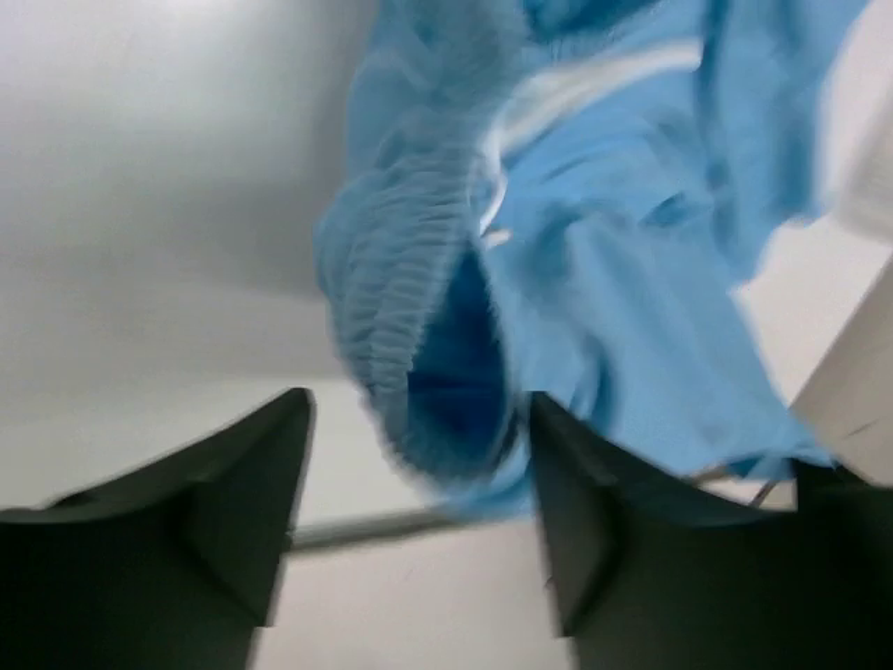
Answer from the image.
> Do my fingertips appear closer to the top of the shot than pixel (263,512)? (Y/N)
Y.
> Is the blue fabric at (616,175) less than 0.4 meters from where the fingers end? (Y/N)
Y.
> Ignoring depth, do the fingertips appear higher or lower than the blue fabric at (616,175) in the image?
Lower.
